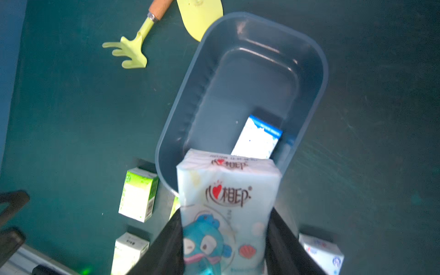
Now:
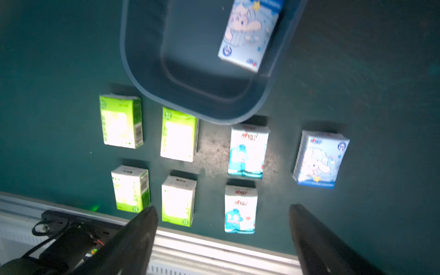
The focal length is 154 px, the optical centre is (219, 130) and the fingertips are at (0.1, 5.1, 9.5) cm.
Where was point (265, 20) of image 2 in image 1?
[268, 142]
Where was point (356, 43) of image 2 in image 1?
[344, 165]
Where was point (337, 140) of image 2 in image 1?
[331, 254]
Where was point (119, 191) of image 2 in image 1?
[117, 262]
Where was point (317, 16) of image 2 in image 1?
[310, 139]
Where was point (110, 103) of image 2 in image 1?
[134, 178]
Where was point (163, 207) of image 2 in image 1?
out of view
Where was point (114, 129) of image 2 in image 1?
[131, 201]
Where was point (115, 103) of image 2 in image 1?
[138, 179]
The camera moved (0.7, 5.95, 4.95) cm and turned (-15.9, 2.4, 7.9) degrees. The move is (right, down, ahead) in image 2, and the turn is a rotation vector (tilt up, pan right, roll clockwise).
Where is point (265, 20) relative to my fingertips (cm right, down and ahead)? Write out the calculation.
Match in image 1: (268, 142)
Lens distortion: small, but non-square pixels can throw off triangulation
Depth ≈ 17.1 cm
Right of the camera ≈ 5.1 cm
Down from the camera ≈ -11.3 cm
Offset = (right, down, depth) - fingertips = (5.1, -11.3, 17.1) - (0.1, 5.1, 9.5) = (5.0, -16.4, 7.6) cm
Would the fingertips close on that exact spot? no
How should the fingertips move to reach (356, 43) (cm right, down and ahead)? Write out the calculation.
Match in image 1: (344, 165)
Lens distortion: small, but non-square pixels can throw off triangulation
Depth ≈ 19.1 cm
Right of the camera ≈ 17.0 cm
Down from the camera ≈ -10.0 cm
Offset = (right, down, depth) - fingertips = (17.0, -10.0, 19.1) - (0.1, 5.1, 9.5) = (16.9, -15.1, 9.6) cm
Would the fingertips close on that exact spot? no
